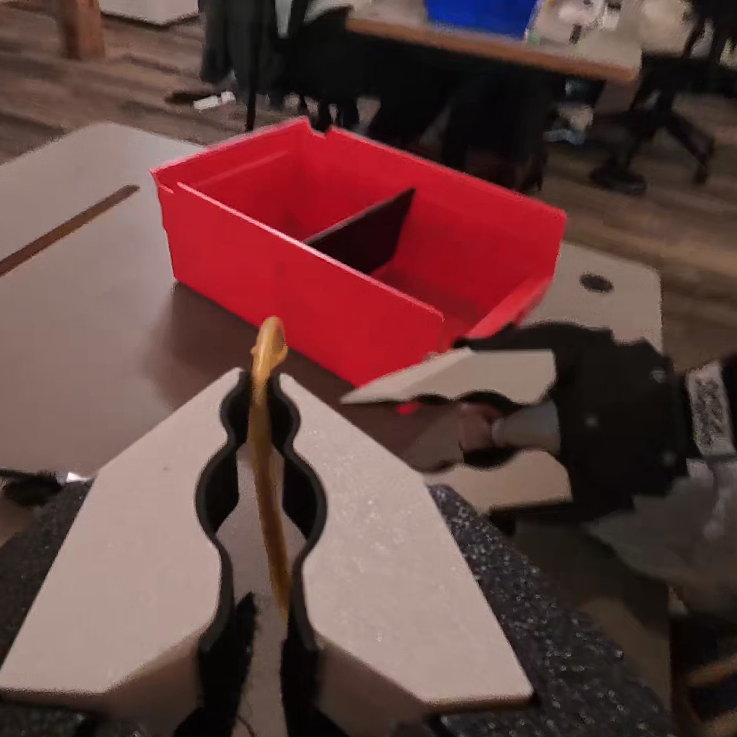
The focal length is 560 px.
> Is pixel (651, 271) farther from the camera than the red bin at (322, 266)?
yes
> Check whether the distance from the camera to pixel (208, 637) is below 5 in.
yes
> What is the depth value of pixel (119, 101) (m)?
2.866 m
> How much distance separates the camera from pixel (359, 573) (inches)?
3.0 in
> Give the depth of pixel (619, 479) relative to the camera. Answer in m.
0.283 m
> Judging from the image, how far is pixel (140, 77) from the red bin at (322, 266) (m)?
3.445 m
